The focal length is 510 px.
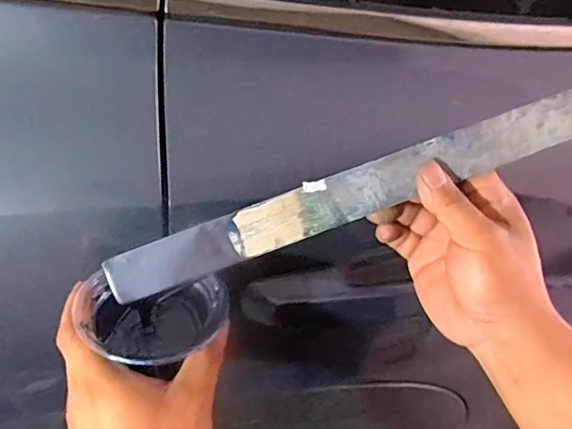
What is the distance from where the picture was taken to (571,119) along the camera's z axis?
0.339 meters

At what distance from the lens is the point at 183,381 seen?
283 millimetres

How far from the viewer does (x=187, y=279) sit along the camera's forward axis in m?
0.311

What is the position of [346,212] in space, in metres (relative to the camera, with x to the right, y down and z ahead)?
(0.038, -0.001, 0.323)

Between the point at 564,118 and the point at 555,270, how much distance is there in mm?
2216

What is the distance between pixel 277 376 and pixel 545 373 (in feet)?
0.935

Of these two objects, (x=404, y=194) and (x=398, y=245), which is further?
(x=398, y=245)

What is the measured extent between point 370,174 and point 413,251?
0.237 feet

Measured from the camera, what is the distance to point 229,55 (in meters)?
0.361

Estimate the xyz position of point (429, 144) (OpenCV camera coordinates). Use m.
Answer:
(0.091, -0.045, 0.328)

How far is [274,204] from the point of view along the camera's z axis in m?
0.315

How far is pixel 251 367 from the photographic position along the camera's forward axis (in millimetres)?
521

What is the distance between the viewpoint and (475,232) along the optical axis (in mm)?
304

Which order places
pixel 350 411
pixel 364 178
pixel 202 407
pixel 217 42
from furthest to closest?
pixel 350 411, pixel 217 42, pixel 364 178, pixel 202 407

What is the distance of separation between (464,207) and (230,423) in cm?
34.5

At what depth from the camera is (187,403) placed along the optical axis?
277 millimetres

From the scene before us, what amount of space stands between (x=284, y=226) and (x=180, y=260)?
6.8 centimetres

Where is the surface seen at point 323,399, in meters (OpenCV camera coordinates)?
(0.039, 0.194, 0.537)

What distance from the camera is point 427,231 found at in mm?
354

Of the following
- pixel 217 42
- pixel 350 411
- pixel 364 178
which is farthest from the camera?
pixel 350 411

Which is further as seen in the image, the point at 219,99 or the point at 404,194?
the point at 219,99

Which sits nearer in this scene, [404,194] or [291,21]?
[404,194]
